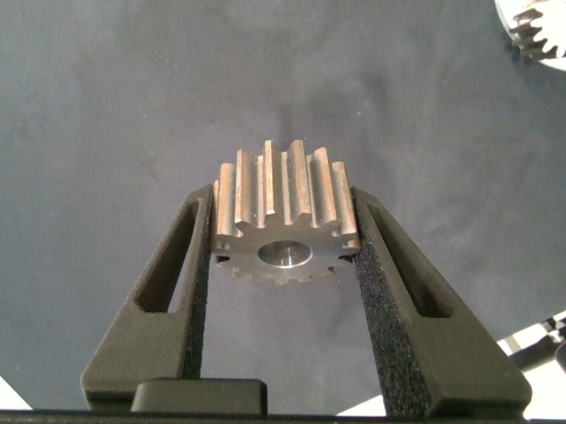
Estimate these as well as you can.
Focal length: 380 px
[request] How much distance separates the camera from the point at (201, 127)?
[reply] ~11.2 inches
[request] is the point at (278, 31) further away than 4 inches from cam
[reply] Yes
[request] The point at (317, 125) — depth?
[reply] ~11.1 inches
